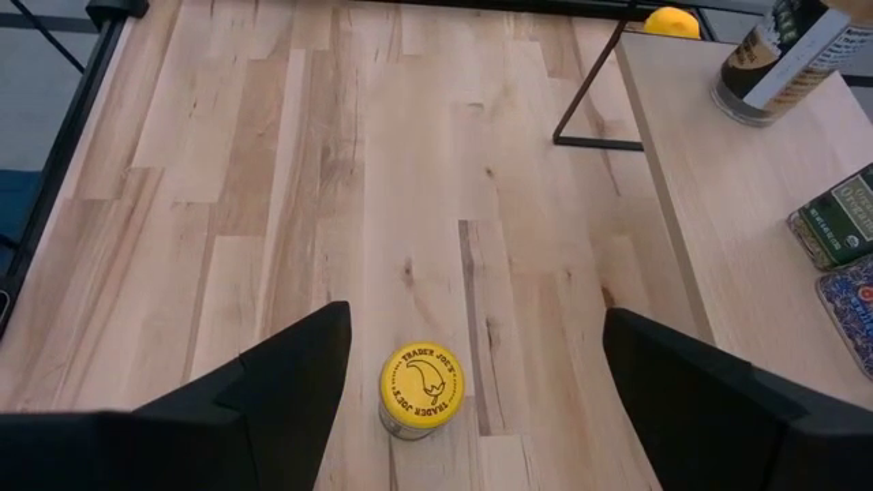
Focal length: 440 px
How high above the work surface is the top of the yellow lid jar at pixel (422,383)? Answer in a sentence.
Measured up from the work surface, the highest point of the yellow lid jar at pixel (422,383) is at 111 mm.
